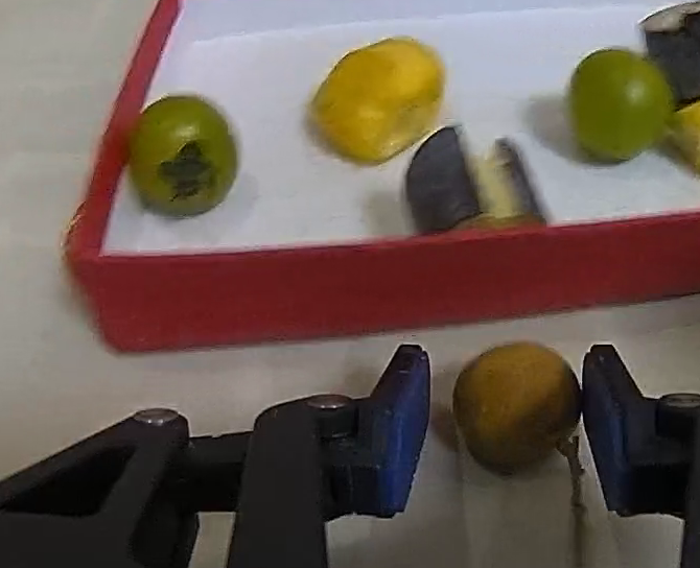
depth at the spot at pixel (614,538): 148 mm
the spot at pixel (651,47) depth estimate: 253 mm
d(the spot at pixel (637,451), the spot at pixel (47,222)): 202 mm
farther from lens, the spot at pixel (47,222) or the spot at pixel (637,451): the spot at pixel (47,222)
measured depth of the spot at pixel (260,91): 288 mm
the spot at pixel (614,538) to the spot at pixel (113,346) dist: 128 mm
